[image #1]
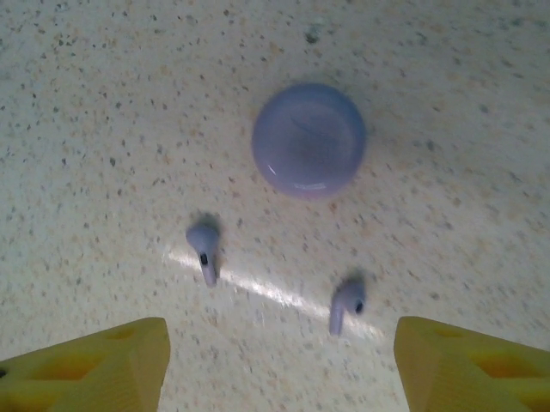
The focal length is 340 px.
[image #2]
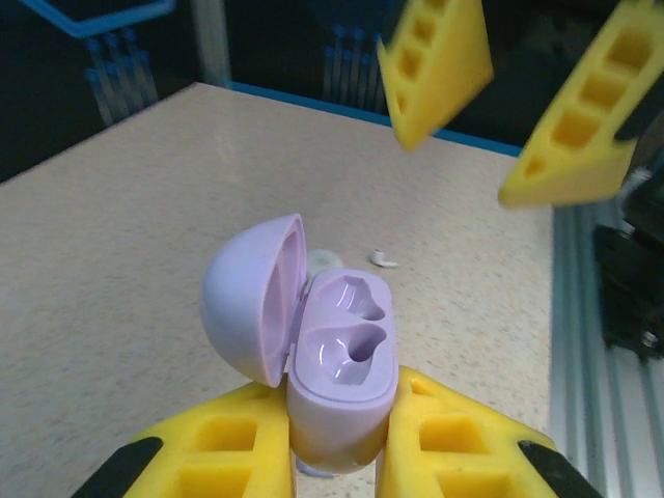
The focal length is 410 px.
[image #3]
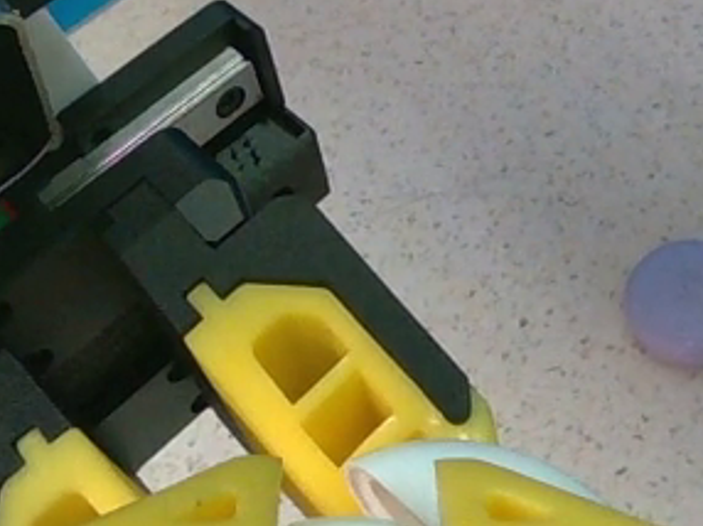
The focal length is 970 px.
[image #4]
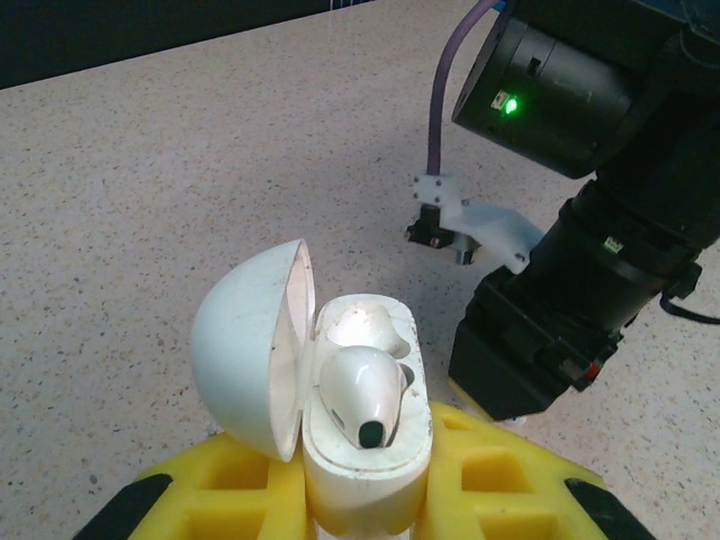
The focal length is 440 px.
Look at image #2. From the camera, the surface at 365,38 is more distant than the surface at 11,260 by 28 cm.
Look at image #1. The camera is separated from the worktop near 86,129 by 17 cm.
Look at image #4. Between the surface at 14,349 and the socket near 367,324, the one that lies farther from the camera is the surface at 14,349.
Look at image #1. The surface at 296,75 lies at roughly 15 cm from the camera.
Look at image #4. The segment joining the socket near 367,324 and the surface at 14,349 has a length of 29 cm.
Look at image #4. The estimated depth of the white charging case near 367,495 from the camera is 6 cm.
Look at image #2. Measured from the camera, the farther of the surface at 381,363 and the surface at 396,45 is the surface at 396,45.
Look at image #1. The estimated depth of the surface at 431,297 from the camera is 17 cm.
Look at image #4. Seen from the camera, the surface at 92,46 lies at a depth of 46 cm.
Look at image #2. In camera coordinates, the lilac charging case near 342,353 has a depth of 8 cm.
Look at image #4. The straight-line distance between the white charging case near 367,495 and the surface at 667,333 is 37 cm.
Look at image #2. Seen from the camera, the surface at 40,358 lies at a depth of 36 cm.
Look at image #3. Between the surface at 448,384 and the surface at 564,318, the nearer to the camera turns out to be the surface at 448,384.
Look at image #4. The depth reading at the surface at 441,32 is 61 cm.
